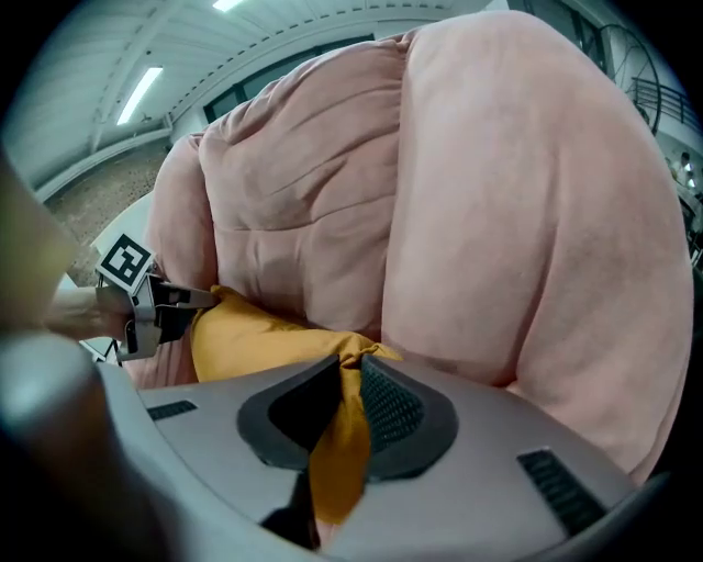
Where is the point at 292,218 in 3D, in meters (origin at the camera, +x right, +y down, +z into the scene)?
(-0.075, -0.078, 0.200)

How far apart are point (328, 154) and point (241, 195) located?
151 millimetres

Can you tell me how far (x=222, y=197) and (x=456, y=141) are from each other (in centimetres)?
32.0

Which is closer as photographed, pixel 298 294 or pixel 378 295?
pixel 378 295

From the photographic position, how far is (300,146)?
0.158 m

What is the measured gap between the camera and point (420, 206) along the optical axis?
0.373 feet

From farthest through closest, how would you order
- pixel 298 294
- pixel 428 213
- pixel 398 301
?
pixel 298 294, pixel 398 301, pixel 428 213

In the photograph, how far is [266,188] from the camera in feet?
0.635

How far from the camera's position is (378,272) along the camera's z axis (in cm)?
17.7

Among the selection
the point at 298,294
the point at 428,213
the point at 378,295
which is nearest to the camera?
the point at 428,213

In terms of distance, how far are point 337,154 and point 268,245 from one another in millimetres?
153

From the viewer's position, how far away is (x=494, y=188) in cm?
6.2

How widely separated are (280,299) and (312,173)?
17.7 cm

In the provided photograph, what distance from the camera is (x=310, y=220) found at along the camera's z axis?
19.6 cm

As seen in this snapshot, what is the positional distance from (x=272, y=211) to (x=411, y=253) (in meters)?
0.184

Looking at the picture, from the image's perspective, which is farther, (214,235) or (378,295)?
(214,235)

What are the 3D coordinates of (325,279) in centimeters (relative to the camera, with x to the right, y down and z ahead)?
(-3.1, 0.0, 20.4)

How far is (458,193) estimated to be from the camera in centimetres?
8.2

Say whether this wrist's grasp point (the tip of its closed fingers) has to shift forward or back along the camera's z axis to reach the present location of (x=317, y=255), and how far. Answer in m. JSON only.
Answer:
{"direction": "forward", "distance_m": 0.095}

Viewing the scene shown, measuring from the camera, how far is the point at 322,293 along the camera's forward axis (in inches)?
8.23

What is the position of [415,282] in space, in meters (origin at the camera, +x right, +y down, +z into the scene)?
(0.049, 0.003, 0.121)

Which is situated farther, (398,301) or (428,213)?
(398,301)

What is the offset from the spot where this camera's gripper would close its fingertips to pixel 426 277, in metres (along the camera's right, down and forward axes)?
(0.061, -0.055, 0.004)

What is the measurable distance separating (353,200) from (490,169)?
13.1cm

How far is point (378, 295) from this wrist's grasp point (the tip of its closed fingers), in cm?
9.0

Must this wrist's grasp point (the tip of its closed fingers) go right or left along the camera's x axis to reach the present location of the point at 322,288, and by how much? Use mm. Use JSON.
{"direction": "left", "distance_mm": 29}

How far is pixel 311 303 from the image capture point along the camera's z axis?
0.721 feet
